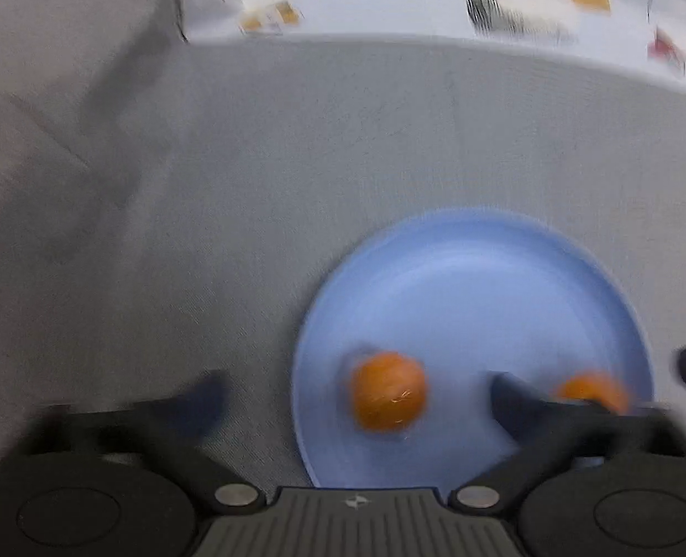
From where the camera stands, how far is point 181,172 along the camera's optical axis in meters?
0.271

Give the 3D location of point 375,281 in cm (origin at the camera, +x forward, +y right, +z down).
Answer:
(21.6, 1.7, 0.2)

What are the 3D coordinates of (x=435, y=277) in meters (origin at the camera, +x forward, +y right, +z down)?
(0.221, 0.050, 0.000)

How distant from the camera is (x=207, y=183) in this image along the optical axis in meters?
0.266

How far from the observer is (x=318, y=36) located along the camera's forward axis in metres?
0.337

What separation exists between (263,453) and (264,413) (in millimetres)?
21

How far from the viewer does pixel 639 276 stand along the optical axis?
224 mm

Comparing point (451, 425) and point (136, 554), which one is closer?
point (136, 554)

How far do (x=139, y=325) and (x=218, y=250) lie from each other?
0.219 ft

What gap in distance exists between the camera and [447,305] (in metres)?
0.216

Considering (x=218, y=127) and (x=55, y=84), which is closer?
(x=55, y=84)

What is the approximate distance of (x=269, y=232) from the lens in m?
0.248

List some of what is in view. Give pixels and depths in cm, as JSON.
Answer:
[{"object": "wrapped orange", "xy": [388, 392], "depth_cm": 17.6}, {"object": "light blue plate", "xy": [482, 283], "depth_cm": 21.9}]

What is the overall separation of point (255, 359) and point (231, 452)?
51mm

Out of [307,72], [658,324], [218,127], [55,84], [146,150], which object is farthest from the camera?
[307,72]

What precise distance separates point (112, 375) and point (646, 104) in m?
0.492

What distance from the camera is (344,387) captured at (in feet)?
0.642

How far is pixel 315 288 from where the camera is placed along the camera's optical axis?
230 mm
